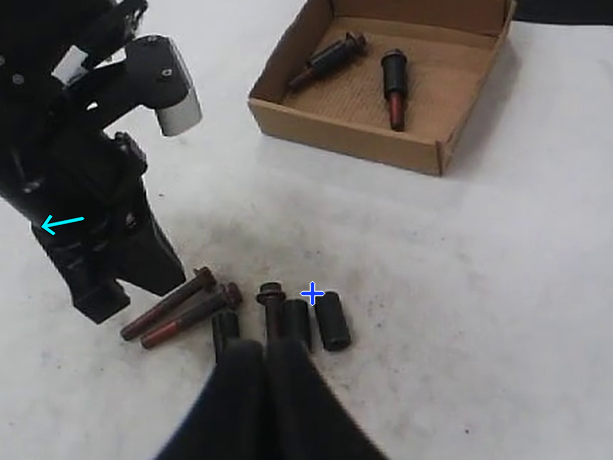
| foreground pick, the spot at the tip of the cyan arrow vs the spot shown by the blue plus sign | The spot at the tip of the cyan arrow |
